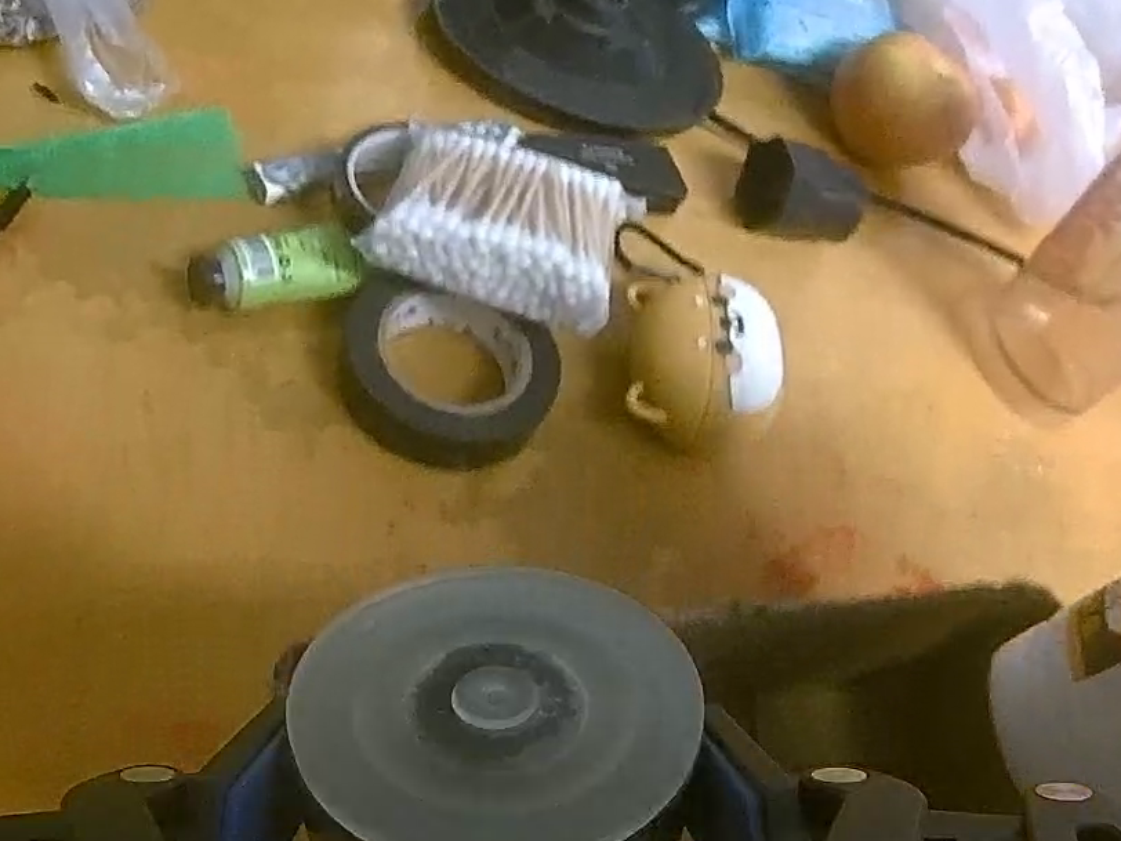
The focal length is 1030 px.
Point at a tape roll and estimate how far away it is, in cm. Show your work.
Location: (432, 432)
Endpoints: (343, 344), (545, 417)
Size in pixels = √((545 − 343)² + (417 − 344)²) = 215 px
Actual size ≈ 6.3 cm
Distance = focal length × actual size ÷ size in pixels = 1030 × 6.3 ÷ 215 = 30.2 cm
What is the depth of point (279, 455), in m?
0.290
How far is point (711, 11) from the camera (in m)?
0.468
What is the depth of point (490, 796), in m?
0.106
